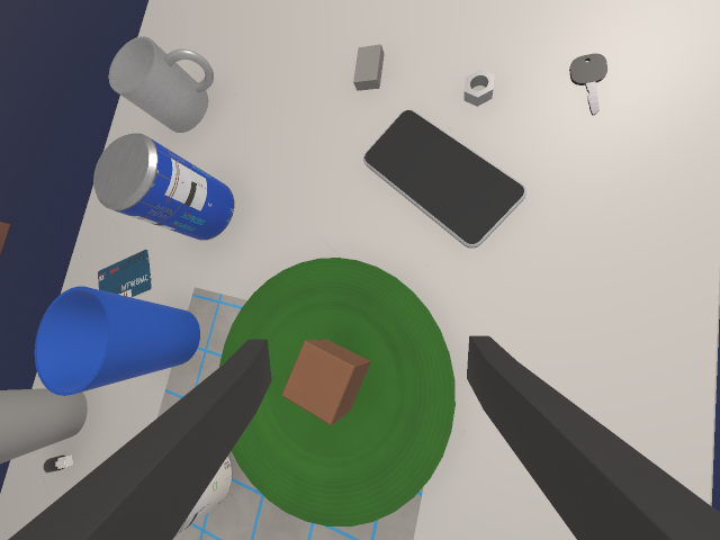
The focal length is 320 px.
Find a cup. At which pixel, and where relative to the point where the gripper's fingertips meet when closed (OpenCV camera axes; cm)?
(129, 340), offset (-19.8, 3.0, 16.6)

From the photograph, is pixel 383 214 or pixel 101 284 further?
pixel 101 284

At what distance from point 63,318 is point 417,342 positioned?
1.058ft

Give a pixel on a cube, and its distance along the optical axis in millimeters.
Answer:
[325,379], 257 millimeters

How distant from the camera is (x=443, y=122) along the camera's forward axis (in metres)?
0.322

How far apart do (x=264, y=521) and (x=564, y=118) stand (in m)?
0.459

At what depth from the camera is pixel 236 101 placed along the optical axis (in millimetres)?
411

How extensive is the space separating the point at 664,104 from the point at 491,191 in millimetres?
151

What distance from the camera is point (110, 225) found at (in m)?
0.440

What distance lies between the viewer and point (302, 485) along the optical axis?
0.289m

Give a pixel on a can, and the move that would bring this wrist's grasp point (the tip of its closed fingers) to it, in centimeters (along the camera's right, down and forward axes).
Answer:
(161, 188), offset (-18.0, -10.3, 18.0)

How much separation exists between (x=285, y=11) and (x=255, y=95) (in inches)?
4.61

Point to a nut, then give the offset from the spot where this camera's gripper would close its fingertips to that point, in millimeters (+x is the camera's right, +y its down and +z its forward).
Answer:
[476,81], offset (109, -211, 203)

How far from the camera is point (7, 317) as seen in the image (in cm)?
194.8

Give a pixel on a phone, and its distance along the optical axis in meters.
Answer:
(444,178), 0.303 meters

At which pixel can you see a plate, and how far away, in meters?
[385, 406], 0.286 meters

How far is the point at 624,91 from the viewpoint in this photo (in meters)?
0.277

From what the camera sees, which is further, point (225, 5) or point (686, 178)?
point (225, 5)

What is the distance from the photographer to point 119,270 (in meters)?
0.419

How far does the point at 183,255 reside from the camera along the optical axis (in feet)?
1.286

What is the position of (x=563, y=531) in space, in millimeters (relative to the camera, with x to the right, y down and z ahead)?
(149, 191, 237)

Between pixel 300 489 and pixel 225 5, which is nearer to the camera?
pixel 300 489

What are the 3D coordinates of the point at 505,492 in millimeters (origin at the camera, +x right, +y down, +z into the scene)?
(113, 173, 252)
